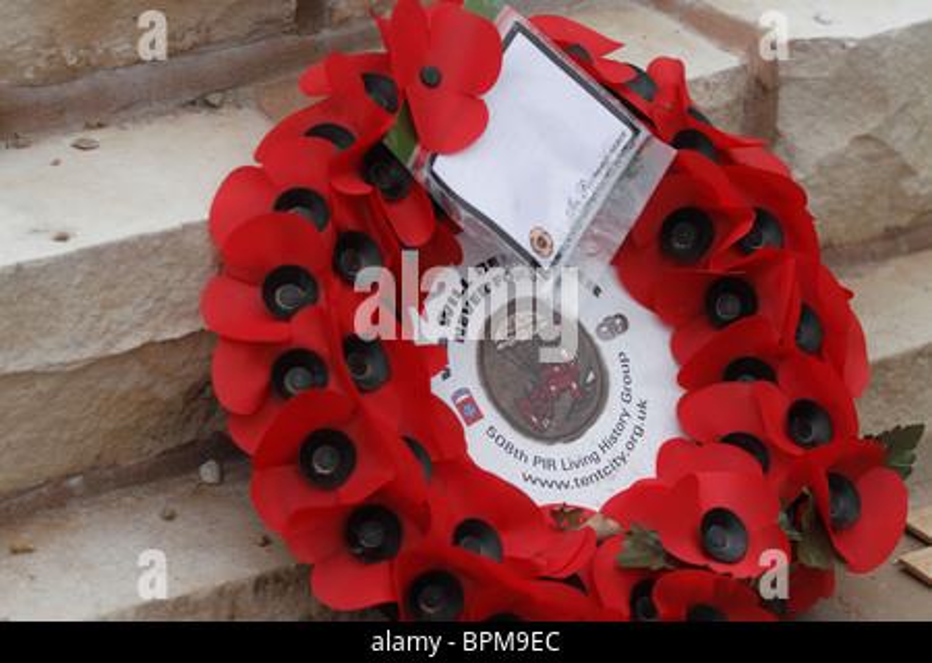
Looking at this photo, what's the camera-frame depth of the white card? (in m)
Approx. 1.24 metres.
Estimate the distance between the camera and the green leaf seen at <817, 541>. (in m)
Approx. 1.20 metres.
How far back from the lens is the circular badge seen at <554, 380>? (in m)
Approx. 1.25 metres.
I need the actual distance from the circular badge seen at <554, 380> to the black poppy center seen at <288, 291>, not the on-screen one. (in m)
Approx. 0.18 metres.
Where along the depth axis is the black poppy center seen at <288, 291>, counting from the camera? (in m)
Approx. 1.17 metres.
